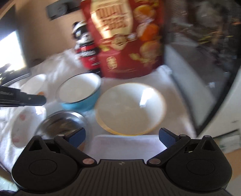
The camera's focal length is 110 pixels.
Range to the steel bowl at (63, 122)? Tell me briefly.
It's about 26.8 cm away.
Could you estimate how much farther the point at (130, 61) is from the camera than the point at (98, 90)? Tell me briefly.
6.7 cm, approximately.
Length of the straight line joining the steel bowl at (63, 122) and the cream plate at (131, 108)? Tell me briefly.
Around 19.0 cm.
Which one's further back, the cream plate at (131, 108) or the point at (78, 120)? Tell me briefly.
The cream plate at (131, 108) sits farther back.
